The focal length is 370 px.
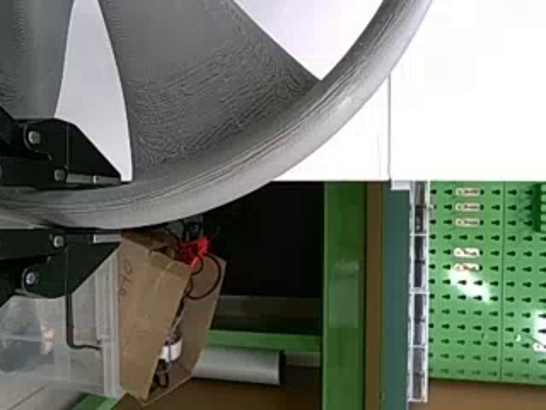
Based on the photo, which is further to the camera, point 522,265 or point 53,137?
point 522,265

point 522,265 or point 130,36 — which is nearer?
point 130,36

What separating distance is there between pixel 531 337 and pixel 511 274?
0.212m

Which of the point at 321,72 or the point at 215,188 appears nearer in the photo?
the point at 215,188

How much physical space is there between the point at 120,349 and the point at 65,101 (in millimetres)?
537

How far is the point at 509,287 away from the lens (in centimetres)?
118.8

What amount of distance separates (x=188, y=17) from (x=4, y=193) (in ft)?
0.301

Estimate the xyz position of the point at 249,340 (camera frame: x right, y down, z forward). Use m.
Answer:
(-0.078, 0.456, 1.230)

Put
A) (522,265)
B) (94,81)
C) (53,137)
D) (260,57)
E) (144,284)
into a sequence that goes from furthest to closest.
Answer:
1. (522,265)
2. (144,284)
3. (94,81)
4. (260,57)
5. (53,137)

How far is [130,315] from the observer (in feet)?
2.509

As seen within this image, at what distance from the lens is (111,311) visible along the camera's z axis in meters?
0.736

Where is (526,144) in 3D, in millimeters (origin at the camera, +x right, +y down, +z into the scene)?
(259, -62, 378)

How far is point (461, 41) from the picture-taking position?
38.6 centimetres

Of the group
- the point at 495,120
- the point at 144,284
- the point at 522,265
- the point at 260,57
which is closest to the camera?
the point at 260,57

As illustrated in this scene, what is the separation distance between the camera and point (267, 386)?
4.045 ft

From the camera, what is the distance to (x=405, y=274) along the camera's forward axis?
0.397 meters

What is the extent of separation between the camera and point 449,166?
1.269ft

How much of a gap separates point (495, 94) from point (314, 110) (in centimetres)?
35.4

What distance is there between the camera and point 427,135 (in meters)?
0.390

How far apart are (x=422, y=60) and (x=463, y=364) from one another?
1.157m

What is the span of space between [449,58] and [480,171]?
12.3cm

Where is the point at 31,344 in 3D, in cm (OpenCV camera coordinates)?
(-52.1, 30.0, 77.7)

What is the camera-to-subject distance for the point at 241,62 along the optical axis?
139 mm
